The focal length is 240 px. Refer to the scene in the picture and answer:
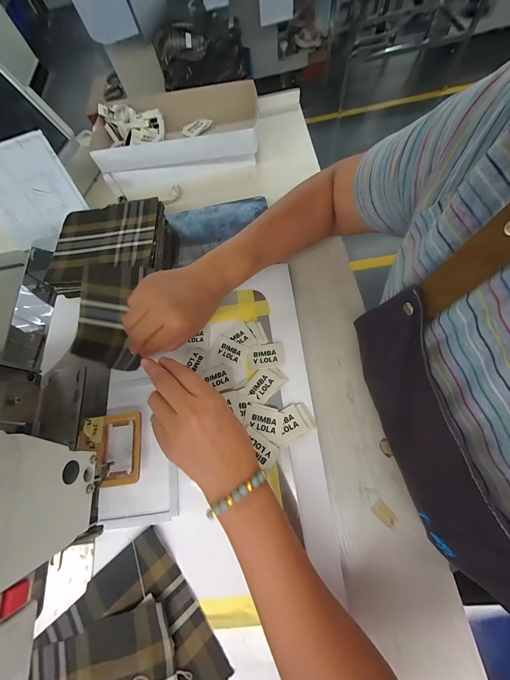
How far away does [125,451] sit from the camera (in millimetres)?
306

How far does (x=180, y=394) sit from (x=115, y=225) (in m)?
0.33

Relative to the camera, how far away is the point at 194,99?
1.603 ft

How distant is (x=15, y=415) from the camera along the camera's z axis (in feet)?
0.93

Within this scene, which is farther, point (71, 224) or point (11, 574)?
point (71, 224)

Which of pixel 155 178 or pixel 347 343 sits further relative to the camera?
pixel 155 178

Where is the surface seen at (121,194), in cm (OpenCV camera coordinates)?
(-26.7, -29.2, 47.5)

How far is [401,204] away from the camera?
0.24 meters

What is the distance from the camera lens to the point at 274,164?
0.51 m

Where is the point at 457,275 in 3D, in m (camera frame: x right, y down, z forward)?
(0.159, -0.051, 0.186)

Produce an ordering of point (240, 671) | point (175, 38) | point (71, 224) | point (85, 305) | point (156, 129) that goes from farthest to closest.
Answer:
1. point (175, 38)
2. point (156, 129)
3. point (71, 224)
4. point (85, 305)
5. point (240, 671)

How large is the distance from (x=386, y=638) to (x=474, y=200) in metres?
0.40

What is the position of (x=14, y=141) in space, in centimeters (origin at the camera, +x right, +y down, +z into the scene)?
(-38.9, -32.1, 38.4)

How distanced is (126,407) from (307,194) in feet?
1.25

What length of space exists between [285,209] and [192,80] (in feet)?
6.54

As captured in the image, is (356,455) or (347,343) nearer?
(356,455)

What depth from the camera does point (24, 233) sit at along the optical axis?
463 millimetres

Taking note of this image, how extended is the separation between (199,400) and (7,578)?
6.11 inches

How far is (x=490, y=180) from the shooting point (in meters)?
0.16

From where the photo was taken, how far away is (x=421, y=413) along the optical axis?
225 millimetres

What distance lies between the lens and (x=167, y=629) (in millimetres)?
238

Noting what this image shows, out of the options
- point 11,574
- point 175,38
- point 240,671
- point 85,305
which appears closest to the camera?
point 11,574

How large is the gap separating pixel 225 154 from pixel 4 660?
62.1 centimetres
